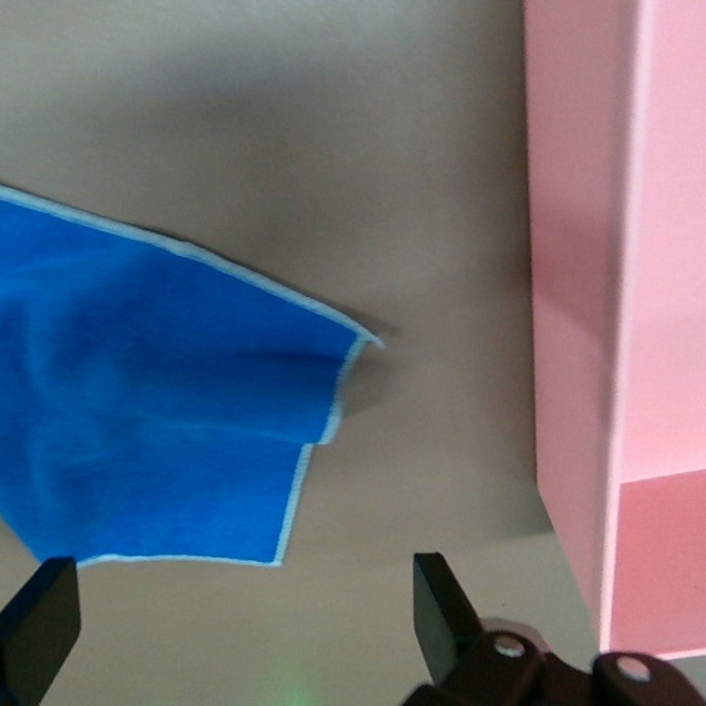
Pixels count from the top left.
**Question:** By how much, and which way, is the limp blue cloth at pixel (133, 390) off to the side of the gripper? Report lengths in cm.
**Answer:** Left 6.3cm.

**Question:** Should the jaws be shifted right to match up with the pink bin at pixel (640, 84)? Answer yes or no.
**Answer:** Yes.

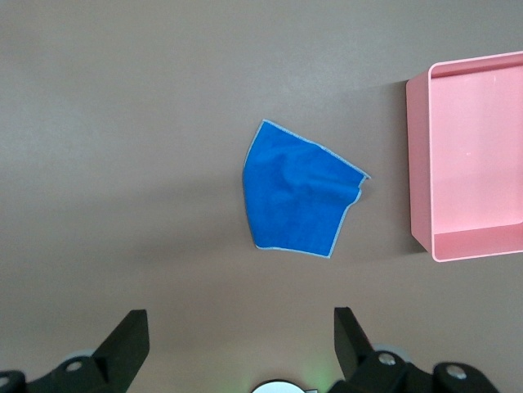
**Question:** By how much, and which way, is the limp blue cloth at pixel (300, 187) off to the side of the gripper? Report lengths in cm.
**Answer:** Right 8.4cm.

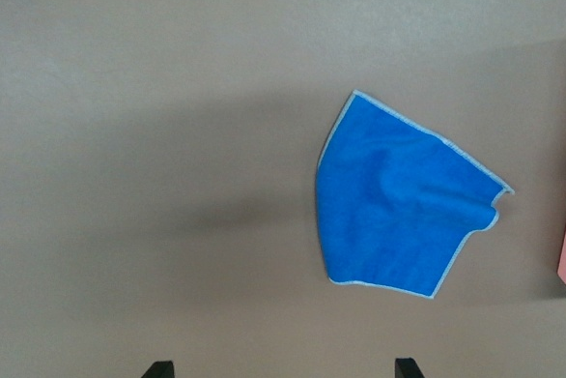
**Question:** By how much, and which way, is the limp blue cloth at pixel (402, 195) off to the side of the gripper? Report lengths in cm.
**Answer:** Right 12.3cm.

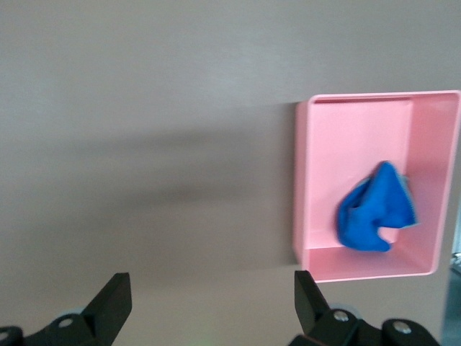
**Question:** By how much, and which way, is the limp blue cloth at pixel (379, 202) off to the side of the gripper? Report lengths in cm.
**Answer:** Right 28.7cm.

